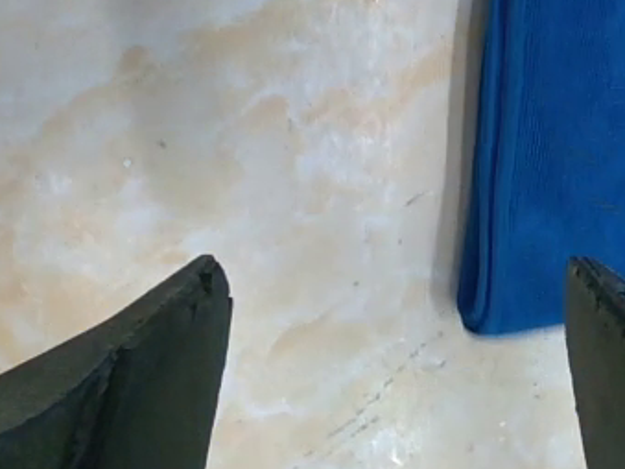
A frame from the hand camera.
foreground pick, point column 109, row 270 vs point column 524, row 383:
Point column 109, row 270.
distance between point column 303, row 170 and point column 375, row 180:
2.3 cm.
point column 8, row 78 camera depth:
18.4 cm.
